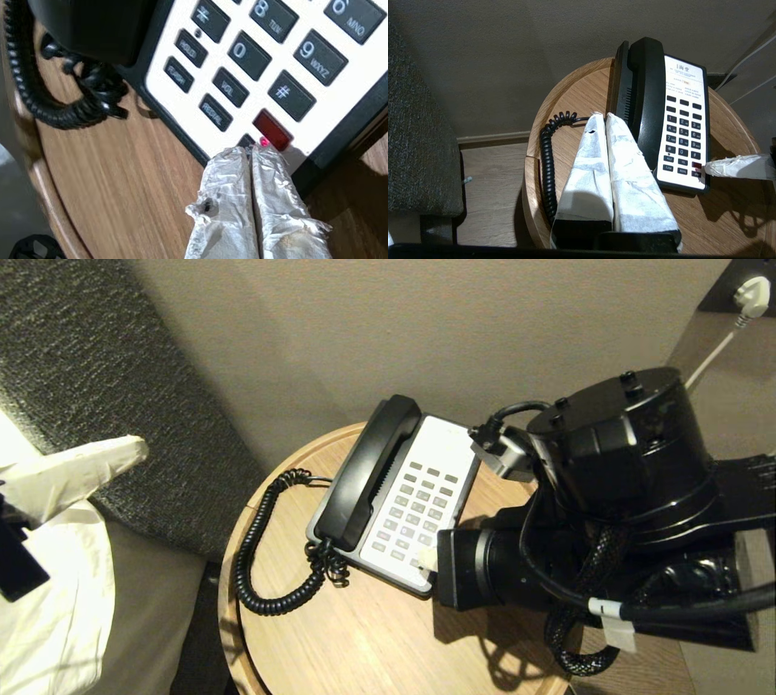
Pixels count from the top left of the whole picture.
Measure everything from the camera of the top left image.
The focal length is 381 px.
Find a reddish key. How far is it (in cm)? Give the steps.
Location: (272, 130)
Endpoints: (257, 116), (287, 146)
Apparent size = sqrt((287 - 257)^2 + (146 - 116)^2) = 42 px
Actual size ≈ 1.5 cm
Distance = focal length * actual size / apparent size = 381 * 1.5 / 42 = 13.6 cm
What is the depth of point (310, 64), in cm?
11.3
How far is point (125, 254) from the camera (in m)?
0.25
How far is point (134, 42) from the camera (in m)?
0.15
